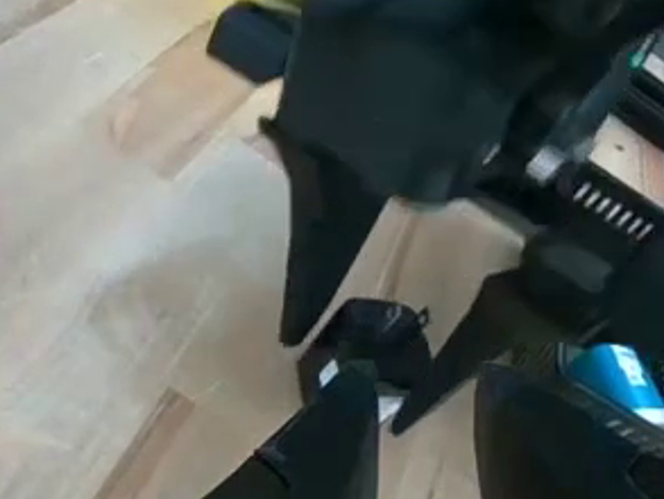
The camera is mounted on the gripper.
Operator: Depth of the spot at pixel column 404, row 491 from the viewer? Answer in inches.
Robot: The spot at pixel column 404, row 491 sits about 10.2 inches away.
Operator: what is distance of the spot at pixel column 635, row 466 to the camera
Answer in inches.
Robot: 2.7 inches from the camera.
Operator: Which is nearer in depth, the spot at pixel column 225, row 103 or the spot at pixel column 23, row 148?
Robot: The spot at pixel column 23, row 148 sits closer.
